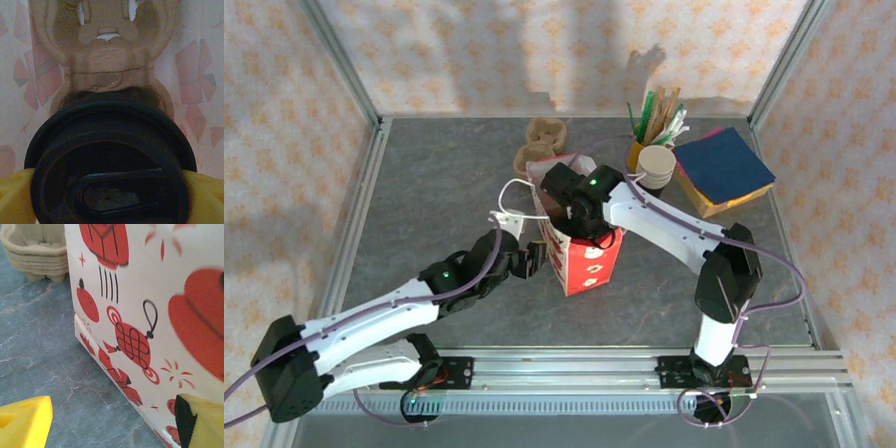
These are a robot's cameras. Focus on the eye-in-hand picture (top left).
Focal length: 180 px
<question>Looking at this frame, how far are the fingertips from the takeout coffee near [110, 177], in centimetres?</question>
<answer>1.1 cm</answer>
